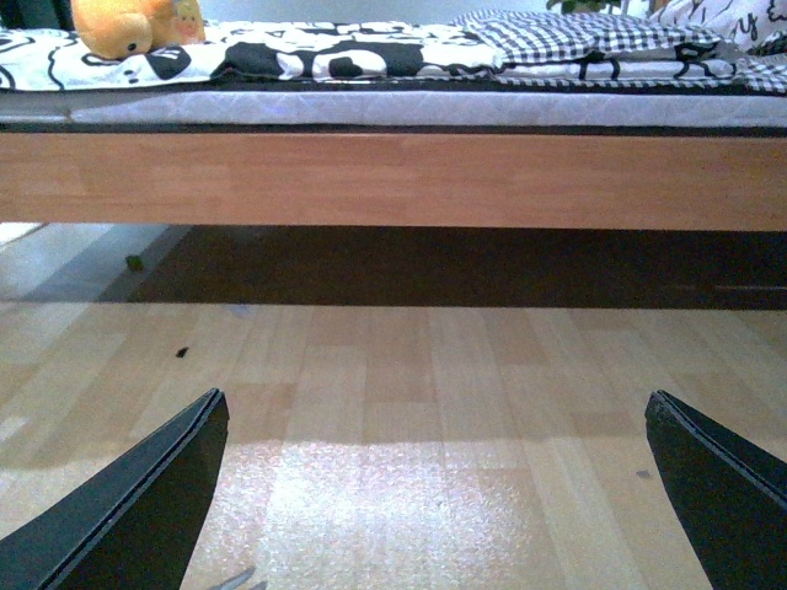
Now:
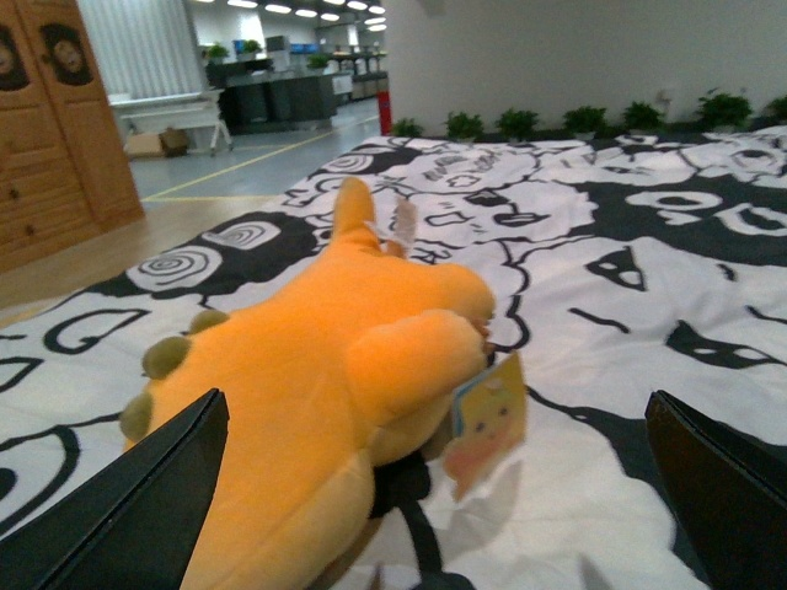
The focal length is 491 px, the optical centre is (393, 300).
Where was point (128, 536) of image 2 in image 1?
on the gripper
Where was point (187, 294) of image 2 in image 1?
out of view
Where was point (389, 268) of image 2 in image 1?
out of view
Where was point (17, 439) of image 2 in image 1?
out of view
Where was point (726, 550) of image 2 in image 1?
on the gripper
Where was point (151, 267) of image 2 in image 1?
out of view
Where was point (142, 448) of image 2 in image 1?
on the gripper
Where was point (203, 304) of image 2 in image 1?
out of view
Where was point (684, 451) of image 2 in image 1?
on the gripper
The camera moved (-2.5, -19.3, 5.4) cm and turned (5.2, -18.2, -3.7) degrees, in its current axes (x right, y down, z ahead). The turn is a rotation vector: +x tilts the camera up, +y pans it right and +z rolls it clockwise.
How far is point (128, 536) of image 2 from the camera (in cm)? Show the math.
Match in image 1: it moves with the camera, so can't triangulate
Depth ≈ 6.9 cm
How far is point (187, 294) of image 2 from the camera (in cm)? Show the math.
Match in image 1: out of view, so can't triangulate
Depth ≈ 56.3 cm
